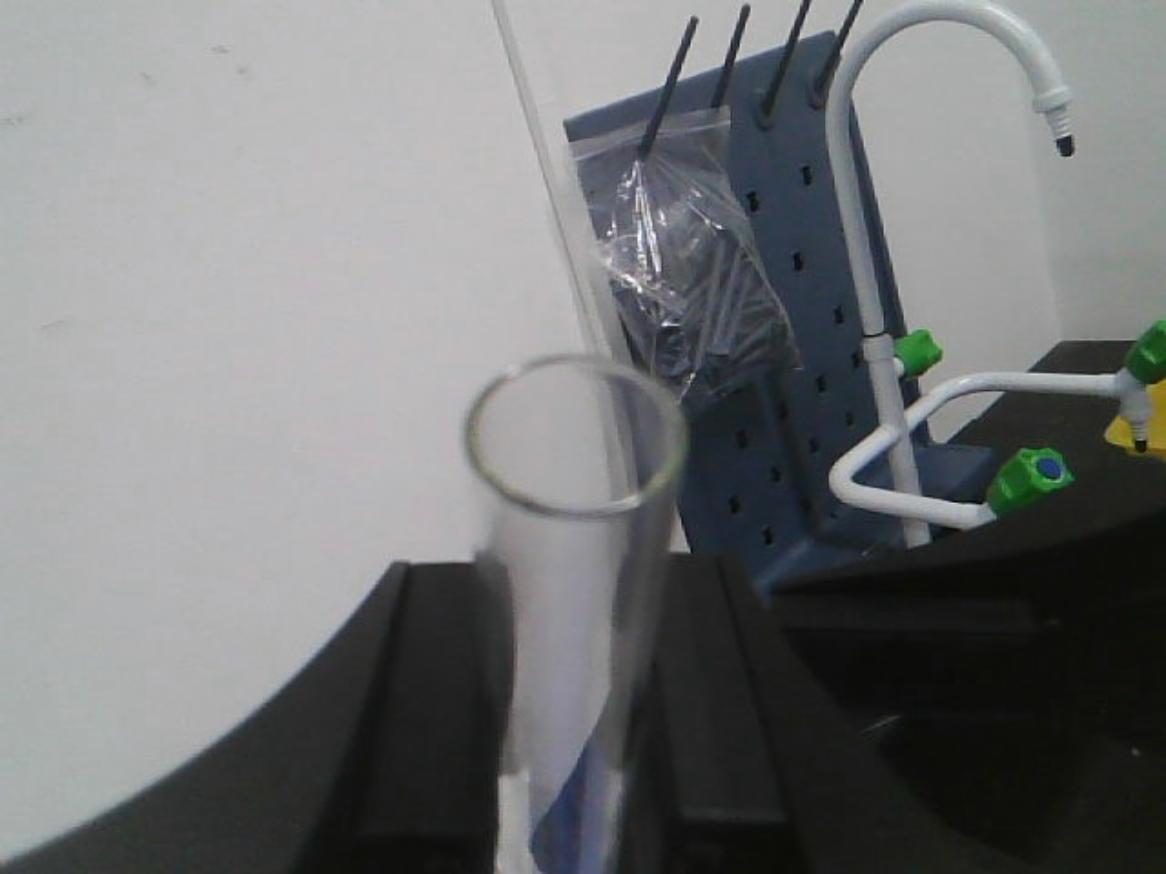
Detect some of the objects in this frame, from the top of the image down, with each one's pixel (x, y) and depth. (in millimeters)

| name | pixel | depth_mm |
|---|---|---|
| white curved faucet | [1052, 97] | 640 |
| clear plastic bag | [696, 304] | 805 |
| blue pegboard | [762, 457] | 953 |

